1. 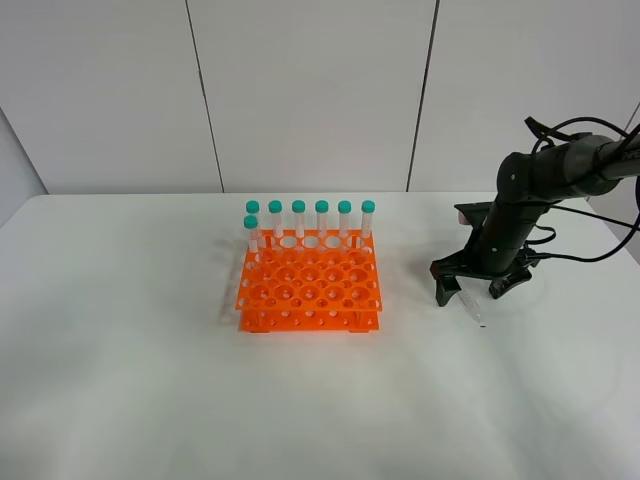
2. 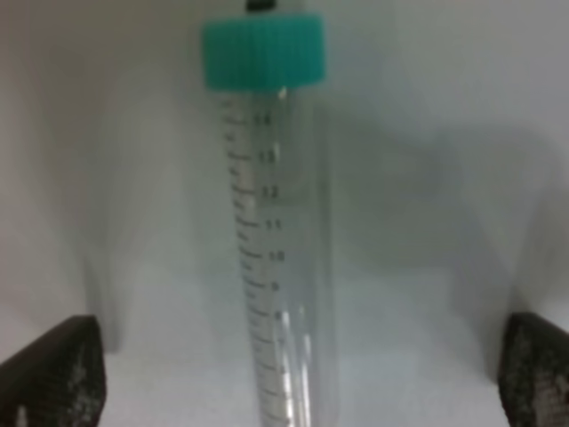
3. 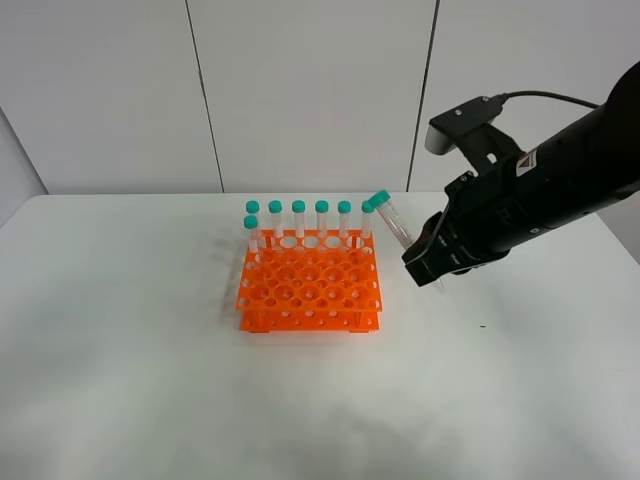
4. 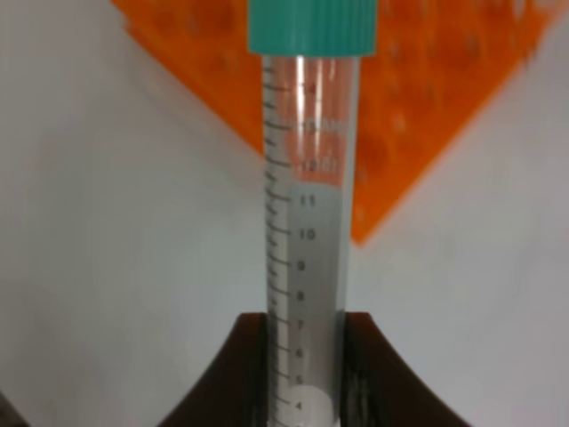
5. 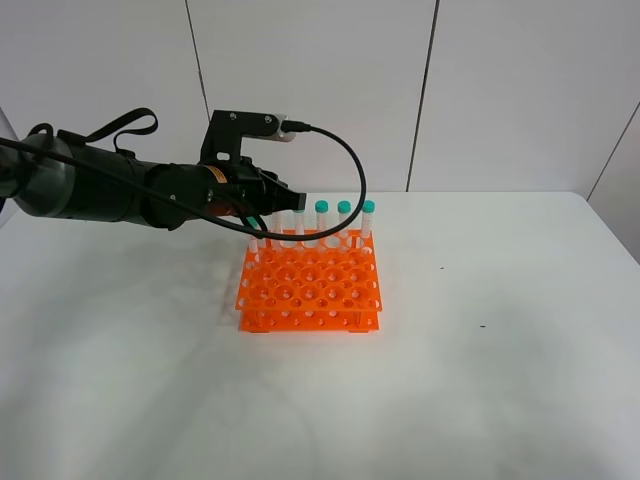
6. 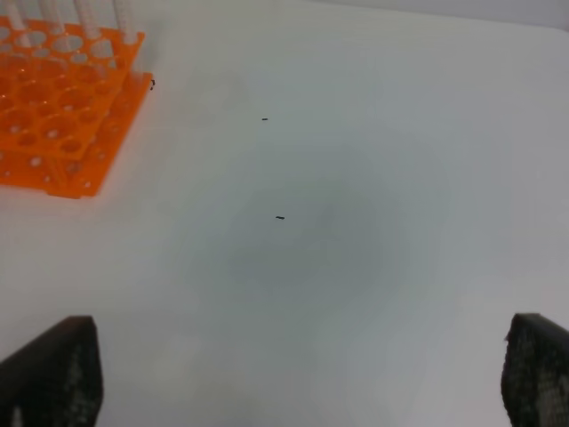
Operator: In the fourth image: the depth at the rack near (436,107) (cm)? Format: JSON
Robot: {"value_cm": 29.3}
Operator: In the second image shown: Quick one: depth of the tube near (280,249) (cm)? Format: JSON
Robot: {"value_cm": 11.2}
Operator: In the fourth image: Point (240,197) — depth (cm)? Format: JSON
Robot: {"value_cm": 33.8}
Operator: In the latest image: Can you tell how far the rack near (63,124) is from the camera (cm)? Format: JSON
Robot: {"value_cm": 46.1}
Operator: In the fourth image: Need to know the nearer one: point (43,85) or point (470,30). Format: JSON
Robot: {"value": "point (470,30)"}
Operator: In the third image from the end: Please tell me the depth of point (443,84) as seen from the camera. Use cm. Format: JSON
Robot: {"value_cm": 29.2}
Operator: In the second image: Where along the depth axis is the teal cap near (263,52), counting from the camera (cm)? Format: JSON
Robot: {"value_cm": 9.0}
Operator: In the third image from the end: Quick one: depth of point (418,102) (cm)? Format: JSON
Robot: {"value_cm": 29.0}
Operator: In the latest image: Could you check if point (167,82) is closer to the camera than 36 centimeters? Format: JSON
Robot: {"value": false}
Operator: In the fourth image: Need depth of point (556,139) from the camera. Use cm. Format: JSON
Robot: {"value_cm": 33.2}
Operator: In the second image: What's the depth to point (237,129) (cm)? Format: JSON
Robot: {"value_cm": 10.3}
